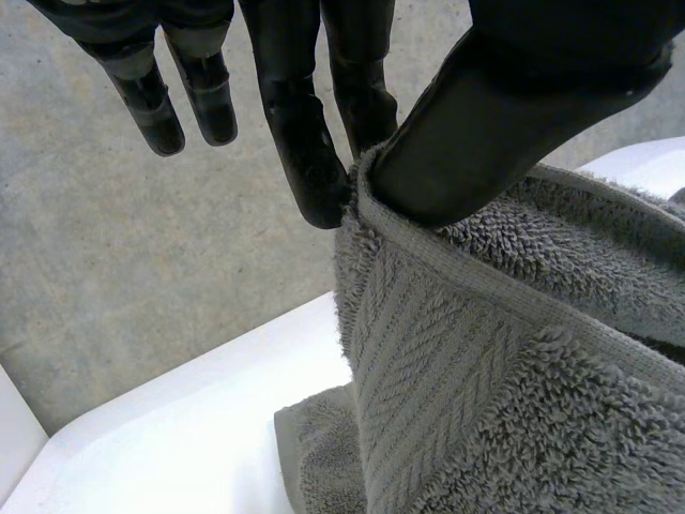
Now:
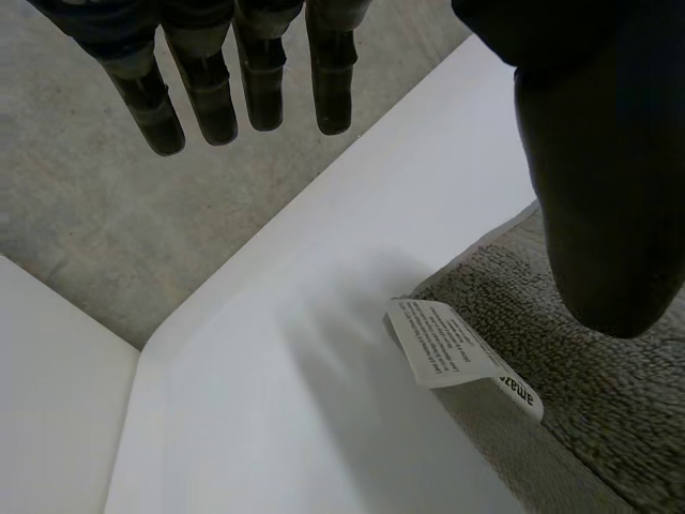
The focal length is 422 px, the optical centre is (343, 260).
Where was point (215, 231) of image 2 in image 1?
[155, 351]
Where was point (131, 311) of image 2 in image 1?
[58, 398]
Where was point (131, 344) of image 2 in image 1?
[44, 429]
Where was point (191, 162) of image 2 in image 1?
[156, 294]
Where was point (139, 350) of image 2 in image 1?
[49, 436]
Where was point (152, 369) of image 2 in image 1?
[52, 459]
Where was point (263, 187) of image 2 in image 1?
[206, 327]
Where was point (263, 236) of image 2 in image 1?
[191, 366]
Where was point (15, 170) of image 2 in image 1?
[19, 267]
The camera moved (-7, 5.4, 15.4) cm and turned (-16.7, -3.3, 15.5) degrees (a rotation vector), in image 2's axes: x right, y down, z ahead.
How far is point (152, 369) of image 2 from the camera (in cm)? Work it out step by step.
Same point in image 1: (52, 459)
Lens distortion: small
Without the rotation = (52, 459) rotated by (16.7, 3.3, -15.5) degrees = (153, 377)
Shift in y = 377 - 369 = 8 px, too small to triangulate
Depth by eye: about 45.5 cm
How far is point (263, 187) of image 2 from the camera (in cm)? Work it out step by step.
Same point in image 1: (206, 327)
Lens distortion: small
Without the rotation = (206, 327) rotated by (16.7, 3.3, -15.5) degrees = (240, 235)
Shift in y = 235 - 187 = 48 px
Pixels from centre = 235 - 260 = -25 px
Depth = (focal length * move down - pixels from centre * move ahead) / shift = (422 * 5.4 - (-25) * 15.4) / 48 = (2278.8 - (-385)) / 48 = 2663.8 / 48 = 55.5 cm
